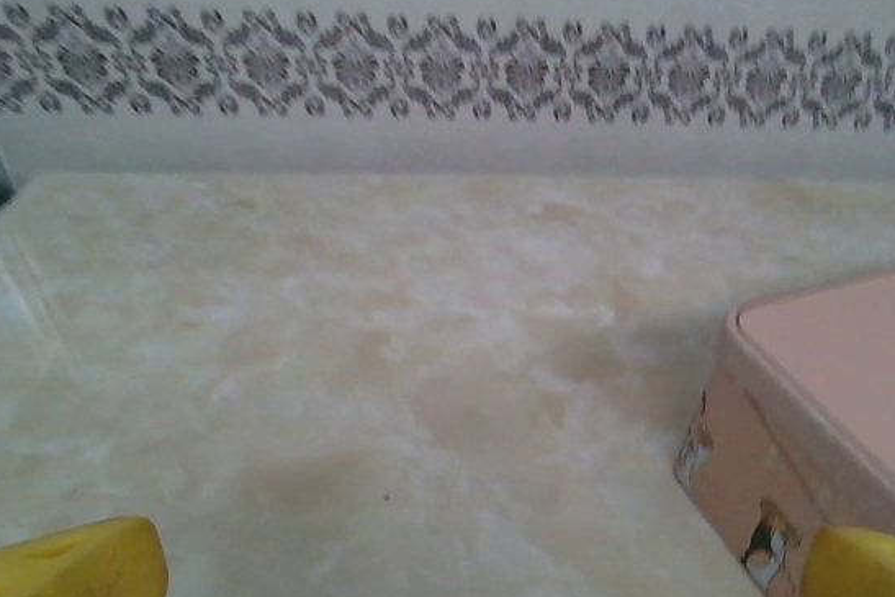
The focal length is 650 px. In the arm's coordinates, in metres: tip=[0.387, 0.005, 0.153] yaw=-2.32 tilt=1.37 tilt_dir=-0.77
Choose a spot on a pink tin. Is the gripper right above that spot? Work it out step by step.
Pink tin: at (858, 401)
Where the gripper would land: below the picture
Error right in the picture ≈ 0.121 m
Error up in the picture ≈ 0.090 m
Picture right, in the arm's axes = (cos(yaw), sin(yaw)) = (cos(-2.32), sin(-2.32)) = (-0.681, -0.732)
Picture up, in the arm's axes = (-sin(yaw), cos(yaw)) = (0.732, -0.681)
Move = error right × picture right + error up × picture up = 0.121 × (-0.681, -0.732) + 0.090 × (0.732, -0.681) = (-0.017, -0.150) m
New position = tip + move = (0.387, 0.005) + (-0.017, -0.150) = (0.370, -0.145) m
Distance to move = √((-0.017)² + (-0.150)²) = 0.151 m
Lined up (within 0.02 m)? 0.151 ≥ 0.02, so no
